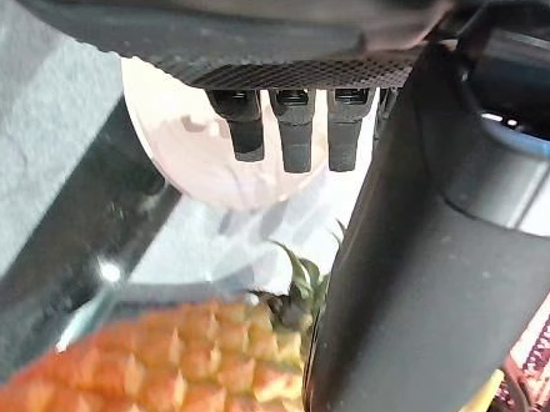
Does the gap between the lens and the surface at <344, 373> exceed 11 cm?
No.
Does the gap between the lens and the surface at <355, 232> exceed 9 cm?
No.
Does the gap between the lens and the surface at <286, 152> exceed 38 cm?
No.
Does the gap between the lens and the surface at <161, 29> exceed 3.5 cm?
Yes.
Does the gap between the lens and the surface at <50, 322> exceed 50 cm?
No.
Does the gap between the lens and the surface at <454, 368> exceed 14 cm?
No.
